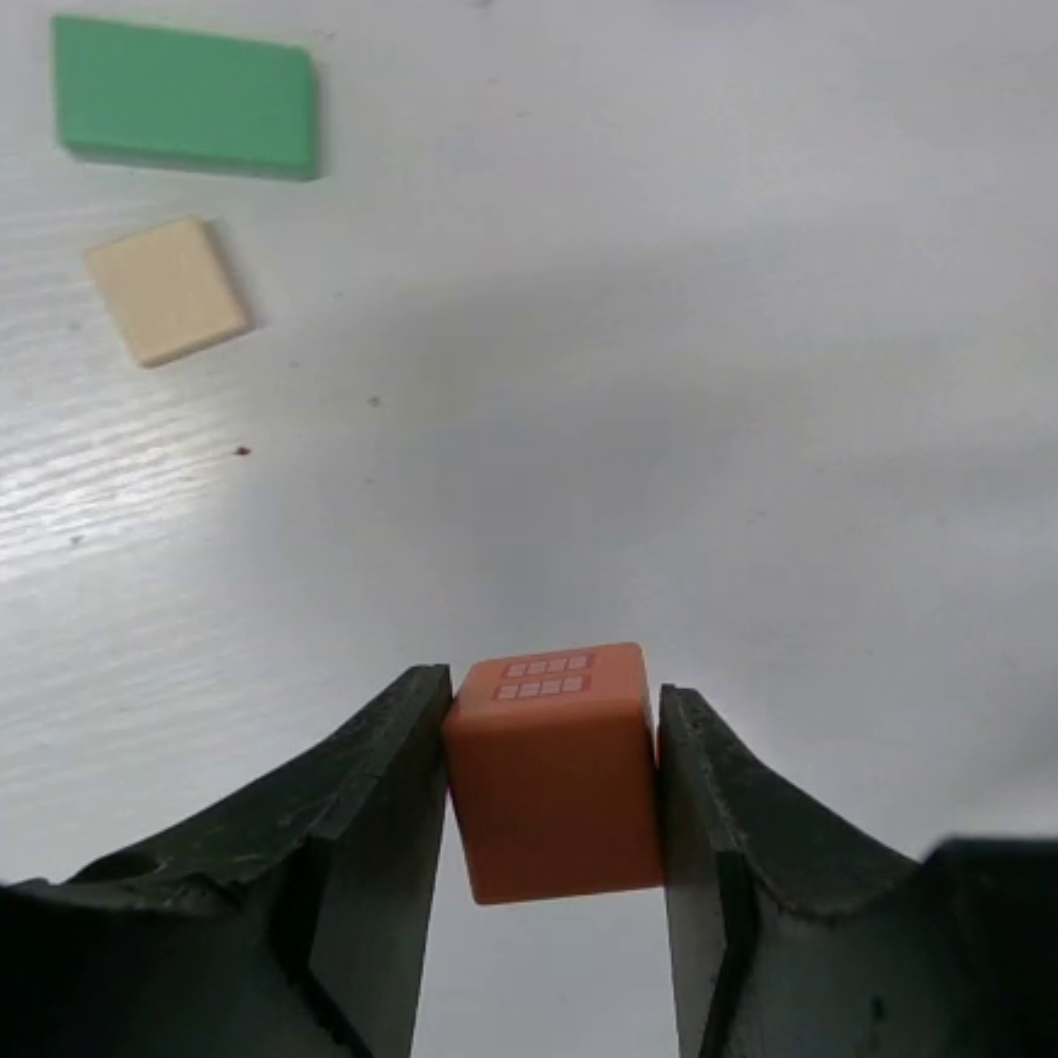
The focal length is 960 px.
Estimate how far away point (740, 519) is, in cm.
31.3
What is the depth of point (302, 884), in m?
0.074
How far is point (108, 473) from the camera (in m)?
0.253
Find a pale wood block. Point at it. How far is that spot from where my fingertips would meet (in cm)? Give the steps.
Where the fingertips would meet: at (551, 699), depth ≈ 14.9 cm
Pale wood block: at (166, 290), depth ≈ 23.8 cm
Ahead = object depth − fingertip depth = 23.8 − 14.9 = 8.9 cm
Right of the fingertips ≈ -10.0 cm
Down from the fingertips ≈ -9.2 cm
Straight-line distance = √(ahead² + right² + down²) = √(8.9² + (-10.0)² + (-9.2)²) = 16.2 cm
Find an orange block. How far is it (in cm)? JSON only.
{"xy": [550, 760], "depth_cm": 13.3}
